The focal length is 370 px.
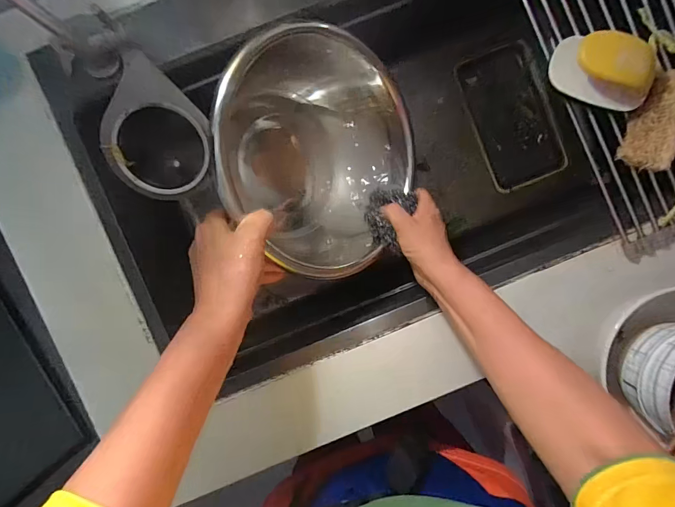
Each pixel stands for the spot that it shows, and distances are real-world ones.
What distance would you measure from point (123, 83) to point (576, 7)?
533 millimetres

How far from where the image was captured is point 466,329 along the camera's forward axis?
376 millimetres

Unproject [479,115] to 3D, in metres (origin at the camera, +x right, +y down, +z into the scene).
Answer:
(0.253, -0.244, 0.654)

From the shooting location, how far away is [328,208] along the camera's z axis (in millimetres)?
504

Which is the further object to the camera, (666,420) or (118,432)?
(666,420)

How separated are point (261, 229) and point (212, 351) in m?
0.105

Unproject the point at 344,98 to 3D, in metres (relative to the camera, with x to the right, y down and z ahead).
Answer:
(0.009, -0.194, 0.466)

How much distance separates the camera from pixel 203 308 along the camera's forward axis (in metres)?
0.278

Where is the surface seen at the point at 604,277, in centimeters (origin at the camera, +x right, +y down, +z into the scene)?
(33.0, 2.9, 45.0)

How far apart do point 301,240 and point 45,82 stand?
0.340m

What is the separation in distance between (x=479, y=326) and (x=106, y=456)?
31.4 centimetres

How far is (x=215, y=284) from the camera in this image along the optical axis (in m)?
0.286

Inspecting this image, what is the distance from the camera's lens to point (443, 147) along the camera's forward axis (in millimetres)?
637

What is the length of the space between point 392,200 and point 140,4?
1.160 feet

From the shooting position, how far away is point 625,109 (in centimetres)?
40.8

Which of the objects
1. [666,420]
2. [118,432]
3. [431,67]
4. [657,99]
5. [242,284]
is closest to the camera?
[118,432]

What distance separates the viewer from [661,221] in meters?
0.440

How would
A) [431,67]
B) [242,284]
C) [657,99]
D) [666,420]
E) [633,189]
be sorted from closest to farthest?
1. [242,284]
2. [666,420]
3. [657,99]
4. [633,189]
5. [431,67]

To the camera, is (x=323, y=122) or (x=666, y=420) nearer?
(x=666, y=420)

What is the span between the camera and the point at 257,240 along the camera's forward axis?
0.309 meters

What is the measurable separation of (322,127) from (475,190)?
1.001 feet

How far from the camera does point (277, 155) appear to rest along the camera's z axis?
75.9 cm
